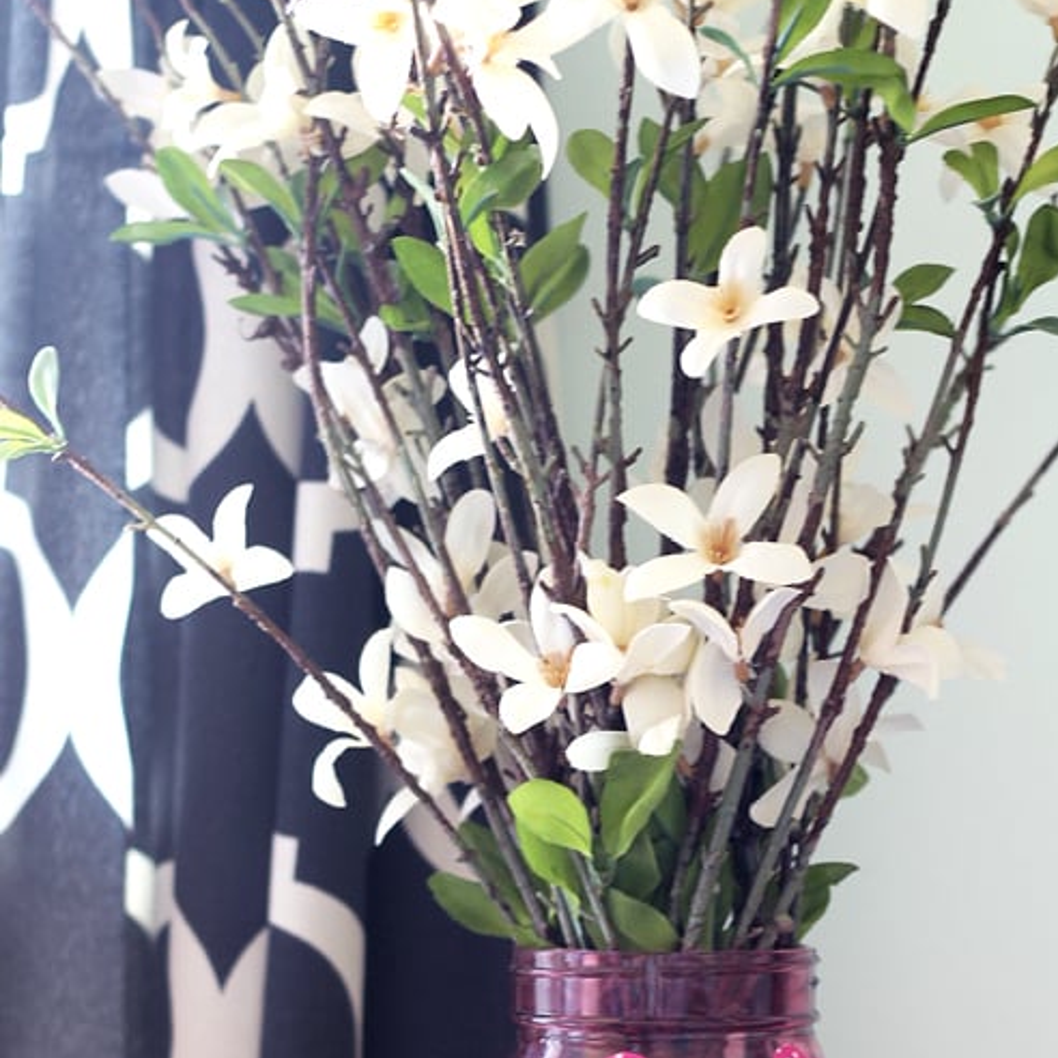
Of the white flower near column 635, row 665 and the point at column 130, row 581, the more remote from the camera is the point at column 130, row 581.
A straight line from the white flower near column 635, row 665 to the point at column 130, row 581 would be 26 cm long.
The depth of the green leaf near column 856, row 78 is 78 cm.
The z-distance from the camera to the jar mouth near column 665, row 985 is 82 cm.
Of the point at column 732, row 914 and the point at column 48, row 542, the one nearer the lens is the point at column 732, row 914.
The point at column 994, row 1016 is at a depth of 103 cm.
